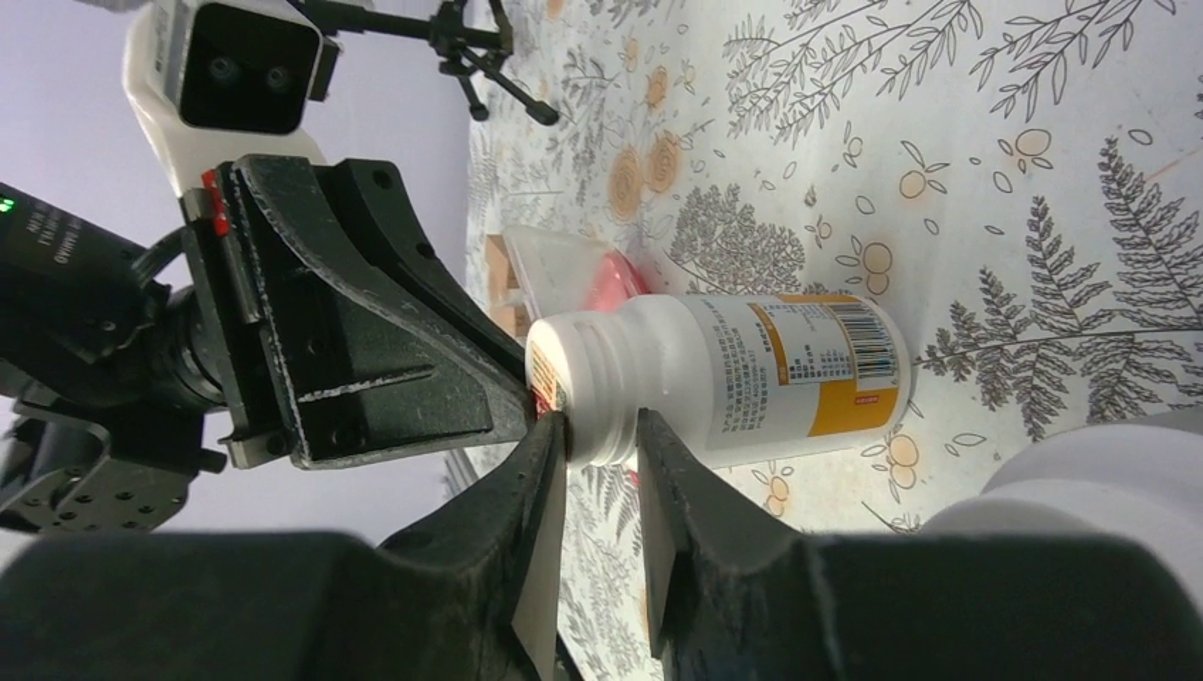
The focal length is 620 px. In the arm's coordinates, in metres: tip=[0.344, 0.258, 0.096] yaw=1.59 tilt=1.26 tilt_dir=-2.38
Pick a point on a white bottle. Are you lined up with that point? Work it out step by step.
White bottle: at (771, 375)
Going straight down, the gripper lands at: (889, 390)
Error right in the picture ≈ 0.009 m (measured parallel to the ground, though from here the point appears left of the landing spot)
Error up in the picture ≈ 0.010 m
Picture right, in the arm's axes = (cos(yaw), sin(yaw)) = (cos(1.59), sin(1.59)) = (-0.019, 1.000)
Picture up, in the arm's axes = (-sin(yaw), cos(yaw)) = (-1.000, -0.019)
Move = error right × picture right + error up × picture up = 0.009 × (-0.019, 1.000) + 0.010 × (-1.000, -0.019) = (-0.010, 0.009) m
New position = tip + move = (0.344, 0.258) + (-0.010, 0.009) = (0.334, 0.267) m
Distance to move = √((-0.010)² + 0.009²) = 0.013 m
Lined up (within 0.02 m)? 0.013 < 0.02, so yes
